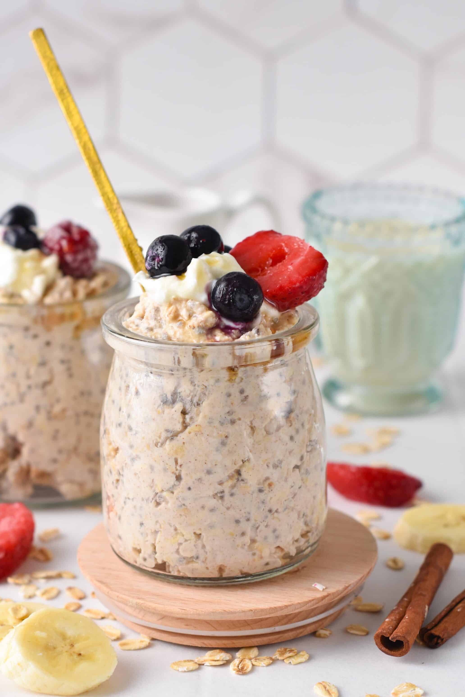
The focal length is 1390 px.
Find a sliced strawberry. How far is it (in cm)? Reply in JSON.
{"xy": [282, 267], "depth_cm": 42.7}
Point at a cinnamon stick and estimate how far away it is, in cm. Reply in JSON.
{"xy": [413, 603], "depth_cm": 43.3}
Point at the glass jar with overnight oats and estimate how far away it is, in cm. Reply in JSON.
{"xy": [212, 449], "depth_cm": 41.3}
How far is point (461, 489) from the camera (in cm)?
53.7
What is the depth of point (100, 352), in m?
0.51
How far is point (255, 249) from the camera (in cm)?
43.6
